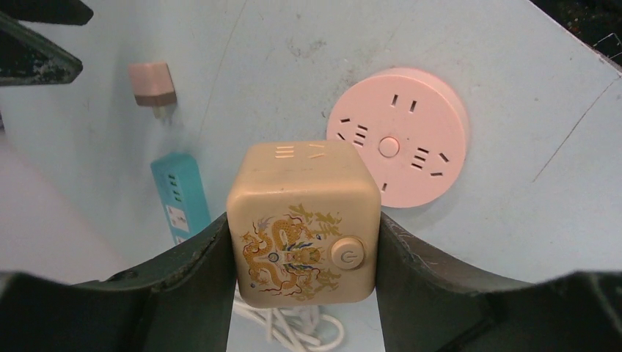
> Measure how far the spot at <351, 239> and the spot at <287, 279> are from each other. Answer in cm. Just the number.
2.8
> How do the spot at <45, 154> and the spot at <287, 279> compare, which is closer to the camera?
spot at <287, 279>
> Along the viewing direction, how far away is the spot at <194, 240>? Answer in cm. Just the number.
10.1
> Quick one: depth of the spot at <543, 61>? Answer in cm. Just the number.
18.6
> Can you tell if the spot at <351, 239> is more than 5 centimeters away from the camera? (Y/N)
Y
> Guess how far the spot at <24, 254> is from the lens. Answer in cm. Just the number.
57.4
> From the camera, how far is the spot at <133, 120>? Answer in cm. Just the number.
41.4
